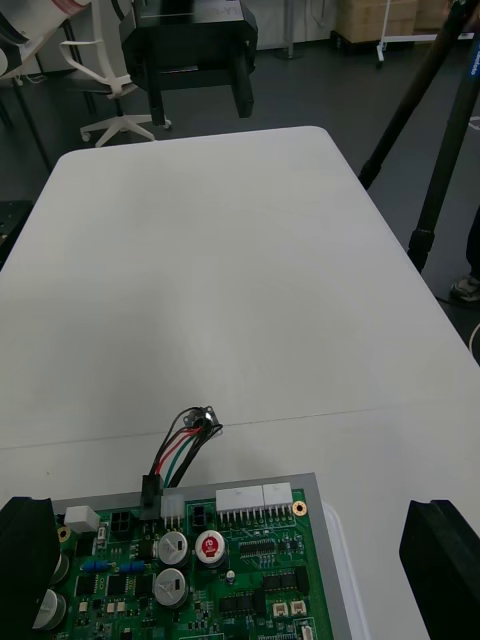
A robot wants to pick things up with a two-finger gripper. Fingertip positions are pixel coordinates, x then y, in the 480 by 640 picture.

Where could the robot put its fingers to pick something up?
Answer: [[136, 611], [175, 468]]

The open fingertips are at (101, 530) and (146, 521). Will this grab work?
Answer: No

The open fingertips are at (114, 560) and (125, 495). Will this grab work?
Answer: Yes

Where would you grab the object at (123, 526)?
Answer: [[124, 550], [125, 502]]

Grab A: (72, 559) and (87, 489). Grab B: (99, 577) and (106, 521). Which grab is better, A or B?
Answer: A

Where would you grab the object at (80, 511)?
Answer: [[81, 549], [91, 497]]

